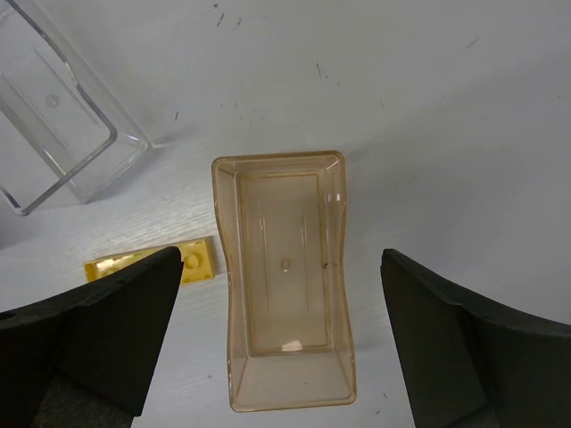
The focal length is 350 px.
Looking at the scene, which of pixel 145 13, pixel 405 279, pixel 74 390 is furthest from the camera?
pixel 145 13

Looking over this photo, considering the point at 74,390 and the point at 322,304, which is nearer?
the point at 74,390

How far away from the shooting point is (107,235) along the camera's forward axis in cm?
27.5

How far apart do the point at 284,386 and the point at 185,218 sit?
143mm

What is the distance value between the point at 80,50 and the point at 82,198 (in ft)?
0.375

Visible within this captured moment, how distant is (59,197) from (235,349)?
0.183m

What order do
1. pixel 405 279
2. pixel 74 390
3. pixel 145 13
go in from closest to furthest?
pixel 74 390, pixel 405 279, pixel 145 13

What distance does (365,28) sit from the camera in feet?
0.889

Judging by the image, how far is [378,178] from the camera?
27.7 cm

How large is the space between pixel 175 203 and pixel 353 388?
18.4 centimetres

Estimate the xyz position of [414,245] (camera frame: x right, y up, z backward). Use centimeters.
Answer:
(9.7, -2.7, -28.0)

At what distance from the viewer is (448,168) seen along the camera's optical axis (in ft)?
0.911

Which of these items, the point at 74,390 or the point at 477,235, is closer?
the point at 74,390

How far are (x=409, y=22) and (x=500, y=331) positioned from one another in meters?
0.273

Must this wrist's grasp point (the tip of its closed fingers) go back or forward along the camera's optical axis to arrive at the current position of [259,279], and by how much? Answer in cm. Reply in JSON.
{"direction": "forward", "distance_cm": 12.7}

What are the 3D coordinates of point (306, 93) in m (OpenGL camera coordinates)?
(0.010, 0.092, -0.272)

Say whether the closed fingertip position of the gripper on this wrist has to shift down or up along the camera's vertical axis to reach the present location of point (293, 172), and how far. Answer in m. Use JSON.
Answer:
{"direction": "up", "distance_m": 0.049}

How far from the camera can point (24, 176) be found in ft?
0.889

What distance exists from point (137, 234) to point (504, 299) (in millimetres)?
301

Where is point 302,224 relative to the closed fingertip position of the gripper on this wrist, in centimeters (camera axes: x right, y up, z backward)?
(1.3, 0.9, -12.6)

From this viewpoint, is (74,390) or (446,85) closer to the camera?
(74,390)

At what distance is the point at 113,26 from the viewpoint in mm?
266

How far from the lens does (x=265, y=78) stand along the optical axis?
27.1 centimetres

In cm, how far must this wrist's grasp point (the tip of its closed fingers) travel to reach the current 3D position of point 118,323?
6.8

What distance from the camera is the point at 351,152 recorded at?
0.904 ft

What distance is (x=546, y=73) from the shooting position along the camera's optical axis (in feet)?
0.905

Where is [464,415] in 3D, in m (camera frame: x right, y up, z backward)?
(0.039, -0.046, -0.078)
